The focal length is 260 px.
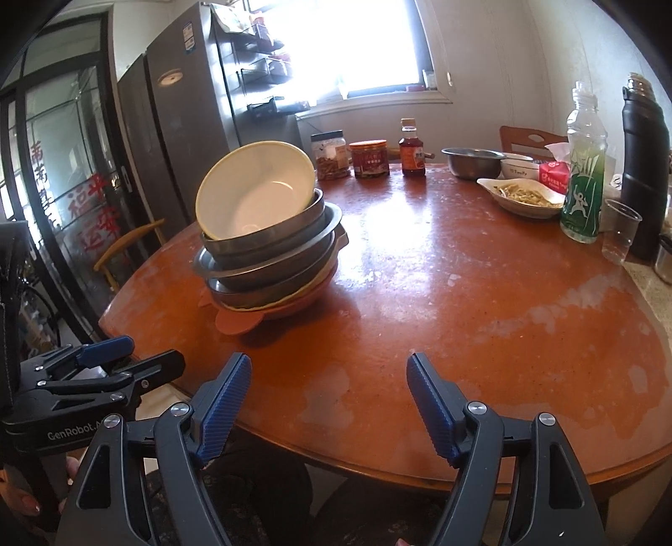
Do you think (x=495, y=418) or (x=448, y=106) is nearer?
(x=495, y=418)

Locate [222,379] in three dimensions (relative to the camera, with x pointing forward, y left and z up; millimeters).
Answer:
(91, 43, -36)

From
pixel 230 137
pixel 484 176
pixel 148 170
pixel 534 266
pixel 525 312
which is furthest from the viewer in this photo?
pixel 148 170

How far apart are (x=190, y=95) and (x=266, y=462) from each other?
134.1 cm

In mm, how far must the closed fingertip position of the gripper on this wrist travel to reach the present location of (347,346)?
66

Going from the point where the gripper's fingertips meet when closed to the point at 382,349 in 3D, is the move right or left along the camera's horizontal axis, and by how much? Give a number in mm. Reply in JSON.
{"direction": "right", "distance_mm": 37}

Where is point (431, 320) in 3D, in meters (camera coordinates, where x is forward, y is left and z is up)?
(0.197, -0.081, -0.027)

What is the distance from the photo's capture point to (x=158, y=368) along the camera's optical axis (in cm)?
12.3

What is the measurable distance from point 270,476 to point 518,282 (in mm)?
409

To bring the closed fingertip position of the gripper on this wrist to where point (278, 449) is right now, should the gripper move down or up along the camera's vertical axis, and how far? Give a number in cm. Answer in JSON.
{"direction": "down", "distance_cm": 6.5}

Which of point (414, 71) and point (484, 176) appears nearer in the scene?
point (484, 176)

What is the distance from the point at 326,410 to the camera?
0.498 ft

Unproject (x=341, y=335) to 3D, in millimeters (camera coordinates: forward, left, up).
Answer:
(204, -8, -39)

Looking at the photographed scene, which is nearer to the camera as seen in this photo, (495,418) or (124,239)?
(495,418)

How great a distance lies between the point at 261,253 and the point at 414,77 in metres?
1.55

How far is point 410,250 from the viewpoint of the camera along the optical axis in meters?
0.29

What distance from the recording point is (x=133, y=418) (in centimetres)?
8.1

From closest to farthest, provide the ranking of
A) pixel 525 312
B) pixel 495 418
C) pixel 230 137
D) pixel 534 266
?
pixel 495 418
pixel 525 312
pixel 534 266
pixel 230 137

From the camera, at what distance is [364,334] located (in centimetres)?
20.1

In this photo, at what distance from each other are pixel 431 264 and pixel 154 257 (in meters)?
0.54

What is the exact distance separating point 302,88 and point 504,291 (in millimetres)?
1704

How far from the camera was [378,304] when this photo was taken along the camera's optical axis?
0.744ft

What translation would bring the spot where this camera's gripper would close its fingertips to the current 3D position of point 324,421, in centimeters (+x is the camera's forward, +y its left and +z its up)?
(1.7, 0.5, -4.7)

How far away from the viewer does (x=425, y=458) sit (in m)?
0.11

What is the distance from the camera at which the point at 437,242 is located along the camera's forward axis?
0.30 m

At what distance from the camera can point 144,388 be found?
10.7 cm

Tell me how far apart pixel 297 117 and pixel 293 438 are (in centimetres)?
168.0
